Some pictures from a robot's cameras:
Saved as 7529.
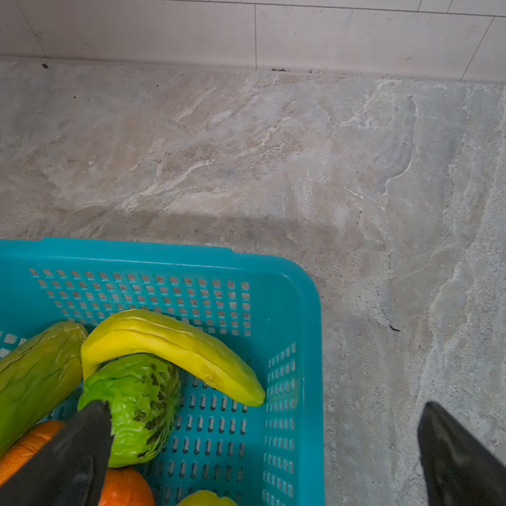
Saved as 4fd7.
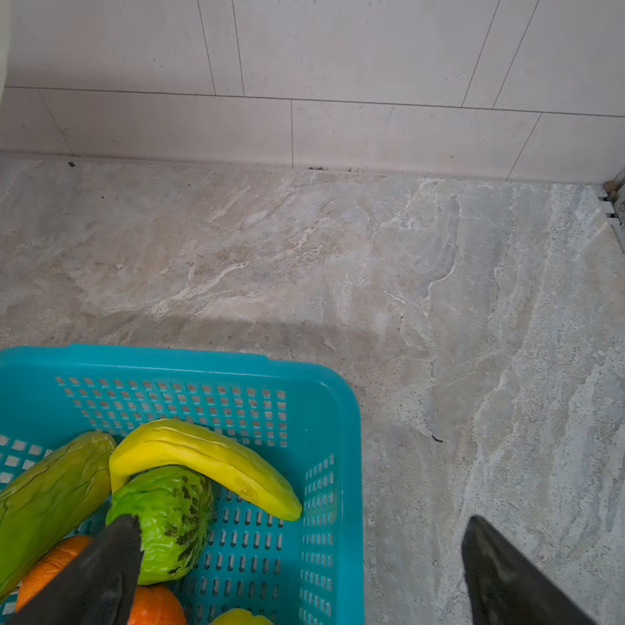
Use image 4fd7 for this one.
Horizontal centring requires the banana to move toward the right.
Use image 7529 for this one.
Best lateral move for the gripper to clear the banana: right.
